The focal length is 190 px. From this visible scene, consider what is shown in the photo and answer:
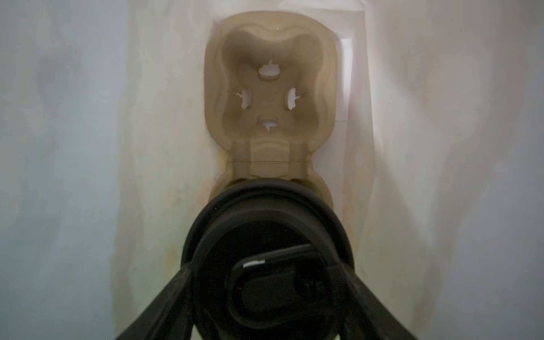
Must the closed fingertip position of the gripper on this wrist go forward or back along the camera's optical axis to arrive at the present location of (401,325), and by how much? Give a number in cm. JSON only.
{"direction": "back", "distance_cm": 4.3}

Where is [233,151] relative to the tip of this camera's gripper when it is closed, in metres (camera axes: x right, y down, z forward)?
(-0.019, -0.056, 0.029)

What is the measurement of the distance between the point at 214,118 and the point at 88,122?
0.13 meters

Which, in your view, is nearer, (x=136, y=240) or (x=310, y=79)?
(x=310, y=79)

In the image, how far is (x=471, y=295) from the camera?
0.18 m

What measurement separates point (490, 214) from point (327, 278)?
0.707 ft

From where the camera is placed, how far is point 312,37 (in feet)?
0.40

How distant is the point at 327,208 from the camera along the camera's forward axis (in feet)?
0.27

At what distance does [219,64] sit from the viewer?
127mm

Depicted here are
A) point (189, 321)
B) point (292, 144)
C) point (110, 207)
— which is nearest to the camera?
point (189, 321)

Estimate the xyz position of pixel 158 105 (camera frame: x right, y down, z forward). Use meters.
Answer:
(-0.098, -0.049, 0.178)

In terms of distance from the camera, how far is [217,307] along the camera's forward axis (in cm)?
7.1

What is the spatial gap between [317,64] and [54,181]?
0.23 meters

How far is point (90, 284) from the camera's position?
16.8cm

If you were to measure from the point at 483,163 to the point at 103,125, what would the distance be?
1.139 feet

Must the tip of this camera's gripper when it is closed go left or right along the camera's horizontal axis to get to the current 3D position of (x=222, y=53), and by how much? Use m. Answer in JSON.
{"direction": "left", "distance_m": 0.026}

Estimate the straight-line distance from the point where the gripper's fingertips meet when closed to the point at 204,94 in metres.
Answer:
0.11

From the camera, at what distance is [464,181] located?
0.18 metres

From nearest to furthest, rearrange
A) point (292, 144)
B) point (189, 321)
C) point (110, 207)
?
point (189, 321), point (292, 144), point (110, 207)

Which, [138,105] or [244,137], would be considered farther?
[138,105]

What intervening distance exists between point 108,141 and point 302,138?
0.17 meters

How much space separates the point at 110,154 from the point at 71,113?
0.05m

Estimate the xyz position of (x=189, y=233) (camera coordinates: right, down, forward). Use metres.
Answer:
(-0.032, 0.029, 0.081)

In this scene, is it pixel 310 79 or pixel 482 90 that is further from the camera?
pixel 482 90

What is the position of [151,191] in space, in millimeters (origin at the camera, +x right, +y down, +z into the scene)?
(-99, 25, 169)

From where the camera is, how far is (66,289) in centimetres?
16.6

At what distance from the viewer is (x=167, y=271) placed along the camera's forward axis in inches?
6.62
